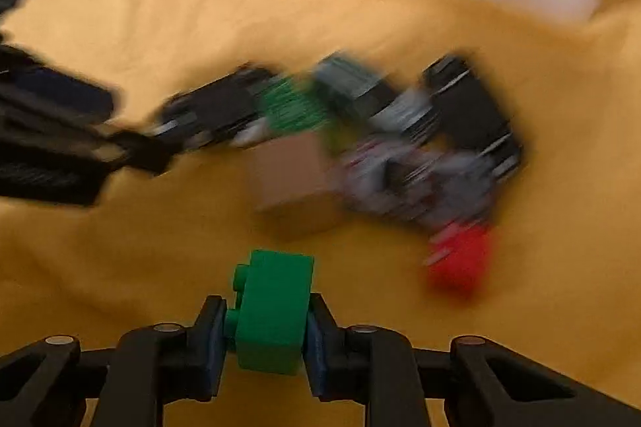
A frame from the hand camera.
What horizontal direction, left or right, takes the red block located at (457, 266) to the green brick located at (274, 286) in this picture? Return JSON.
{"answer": "left"}
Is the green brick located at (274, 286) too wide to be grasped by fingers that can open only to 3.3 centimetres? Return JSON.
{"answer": false}
